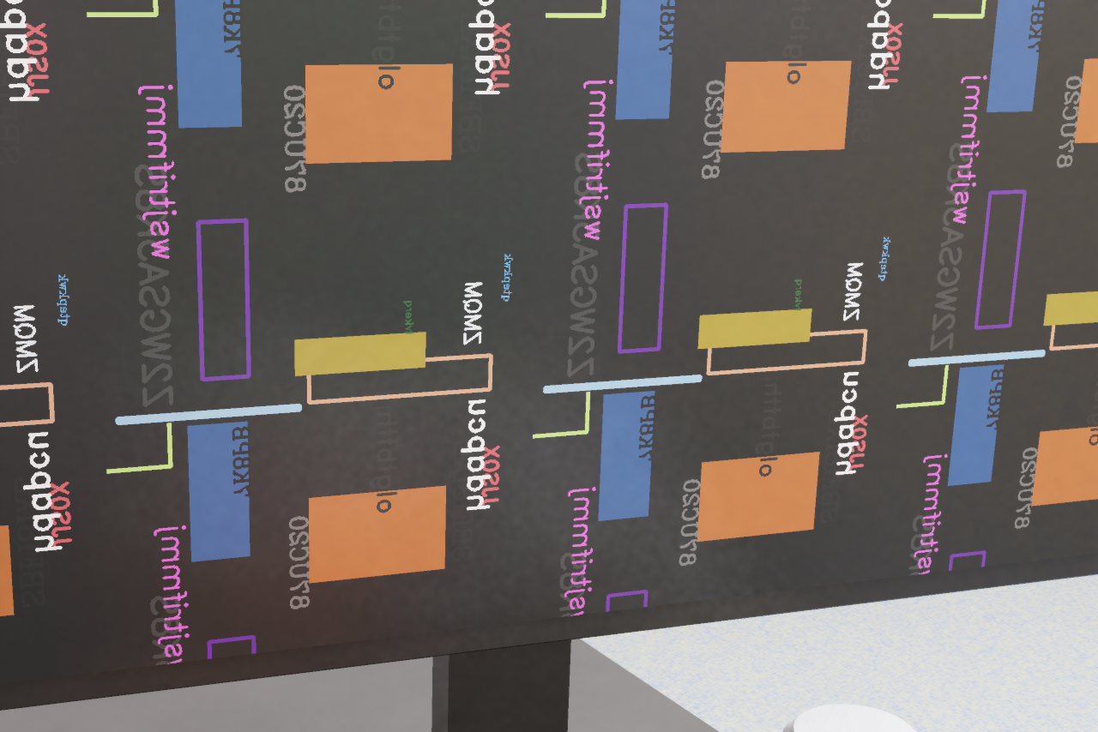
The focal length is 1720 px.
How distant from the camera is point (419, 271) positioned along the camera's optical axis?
26.17 inches

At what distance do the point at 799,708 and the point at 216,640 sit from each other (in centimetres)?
218.5

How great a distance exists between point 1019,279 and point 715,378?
0.488 ft

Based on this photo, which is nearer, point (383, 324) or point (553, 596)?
point (383, 324)

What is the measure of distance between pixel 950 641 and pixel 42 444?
2575mm

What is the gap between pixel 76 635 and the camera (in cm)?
66.0

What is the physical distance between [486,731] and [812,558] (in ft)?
0.533

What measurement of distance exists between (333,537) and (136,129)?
0.586ft

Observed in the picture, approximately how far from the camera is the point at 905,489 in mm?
770

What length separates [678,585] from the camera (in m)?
0.744

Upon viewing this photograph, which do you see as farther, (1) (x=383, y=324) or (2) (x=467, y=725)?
(2) (x=467, y=725)

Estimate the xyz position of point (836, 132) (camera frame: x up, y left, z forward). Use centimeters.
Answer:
(9.6, -11.8, 70.8)

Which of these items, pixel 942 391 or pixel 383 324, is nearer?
pixel 383 324

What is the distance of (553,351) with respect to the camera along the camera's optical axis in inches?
27.29

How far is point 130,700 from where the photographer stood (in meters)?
0.915

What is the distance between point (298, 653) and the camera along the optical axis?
27.31 inches

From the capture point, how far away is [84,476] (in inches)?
25.33

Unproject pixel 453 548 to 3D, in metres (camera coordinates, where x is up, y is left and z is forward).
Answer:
(-0.074, 0.039, 0.703)

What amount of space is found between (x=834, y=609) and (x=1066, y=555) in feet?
7.721

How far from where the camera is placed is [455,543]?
703 mm

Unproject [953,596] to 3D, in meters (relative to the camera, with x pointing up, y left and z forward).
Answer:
(-0.428, -0.751, 3.198)
